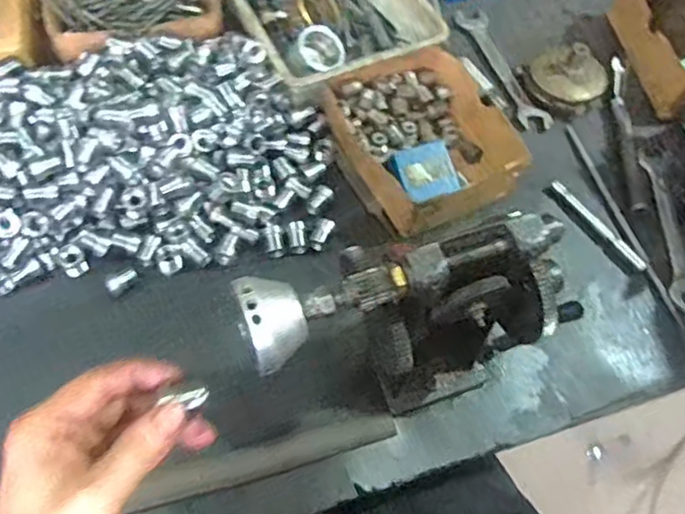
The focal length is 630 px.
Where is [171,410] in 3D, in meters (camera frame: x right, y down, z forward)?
(-0.082, 0.073, 0.297)

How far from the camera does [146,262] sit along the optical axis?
0.516 metres

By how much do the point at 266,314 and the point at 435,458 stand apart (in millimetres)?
232

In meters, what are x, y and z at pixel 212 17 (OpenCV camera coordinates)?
(-0.132, -0.242, 0.624)

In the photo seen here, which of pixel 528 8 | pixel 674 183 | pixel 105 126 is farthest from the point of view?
pixel 528 8

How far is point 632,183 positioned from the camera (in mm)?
631

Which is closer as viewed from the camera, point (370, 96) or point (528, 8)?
point (370, 96)

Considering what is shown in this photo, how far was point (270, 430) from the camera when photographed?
47.6cm

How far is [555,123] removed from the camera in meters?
0.655

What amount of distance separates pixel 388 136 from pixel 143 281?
26.6 centimetres

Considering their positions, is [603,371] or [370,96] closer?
[603,371]

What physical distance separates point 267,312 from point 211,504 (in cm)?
20.8

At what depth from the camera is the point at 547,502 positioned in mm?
1075

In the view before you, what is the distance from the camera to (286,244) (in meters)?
0.543

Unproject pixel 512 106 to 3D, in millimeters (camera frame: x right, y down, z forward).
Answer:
(172, -155, 662)

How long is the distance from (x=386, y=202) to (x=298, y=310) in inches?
10.12

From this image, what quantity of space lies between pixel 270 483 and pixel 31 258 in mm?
261

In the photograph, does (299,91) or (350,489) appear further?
(299,91)

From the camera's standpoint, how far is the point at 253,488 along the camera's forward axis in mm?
463

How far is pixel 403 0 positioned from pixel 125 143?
31.9cm

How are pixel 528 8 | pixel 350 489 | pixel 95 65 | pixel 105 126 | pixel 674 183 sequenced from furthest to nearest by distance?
pixel 528 8 > pixel 674 183 > pixel 95 65 > pixel 105 126 > pixel 350 489

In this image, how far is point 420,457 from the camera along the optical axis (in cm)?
48.3

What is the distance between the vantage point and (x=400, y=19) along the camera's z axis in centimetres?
65.4
